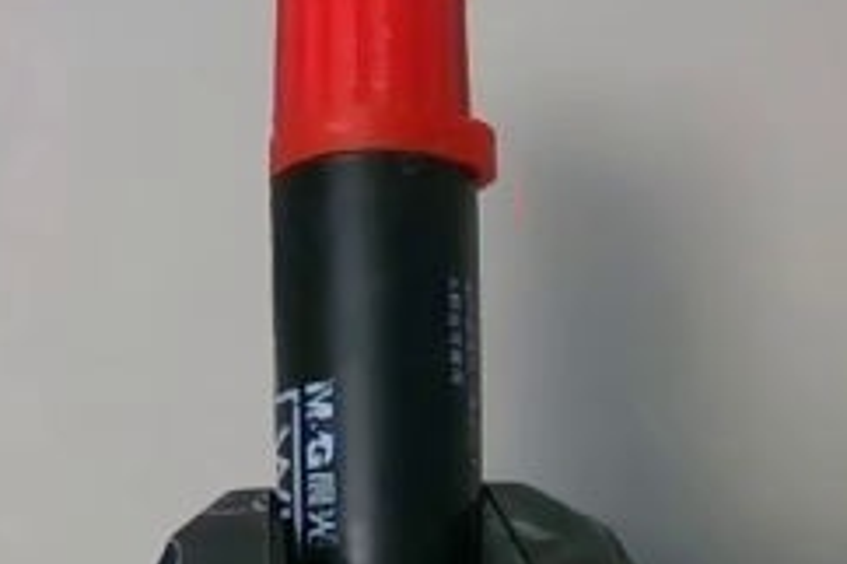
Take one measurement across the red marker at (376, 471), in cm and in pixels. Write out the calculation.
True size ≈ 1.7 cm
Edge pixels: (278, 471), (477, 471)
Size in the image = 477 − 278 = 199 px
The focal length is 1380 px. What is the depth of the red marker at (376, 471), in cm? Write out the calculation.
Distance from the camera = focal length × true size ÷ size in the image = 1380 × 1.7 ÷ 199 = 11.8 cm
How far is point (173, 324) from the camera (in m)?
0.187
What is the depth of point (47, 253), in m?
0.194
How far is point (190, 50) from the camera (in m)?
0.201
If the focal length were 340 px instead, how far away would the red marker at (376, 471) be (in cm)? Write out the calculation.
Distance from the camera = focal length × true size ÷ size in the image = 340 × 1.7 ÷ 199 = 2.9 cm
